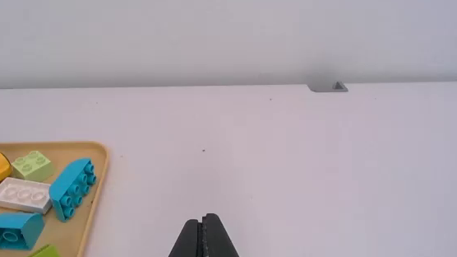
the blue block near (72, 184) lateral position vs fingertips ... Left 13.0 cm
the light green block near (34, 167) sideways correction ... Left 18.8 cm
the white block near (19, 194) sideways correction ... Left 19.0 cm
fingertips to the light green block near (34, 167) along approach axis ... 22.8 cm
the blue block near (72, 184) forward separation from fingertips along the approach axis ... 19.0 cm
the white block near (19, 194) depth from viewpoint ... 33.2 cm
